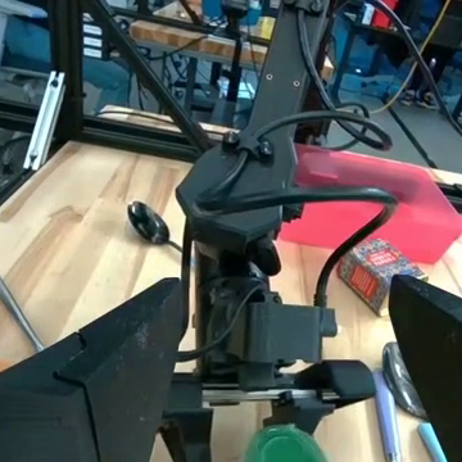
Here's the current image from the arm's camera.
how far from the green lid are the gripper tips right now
Something like 0.136 m.
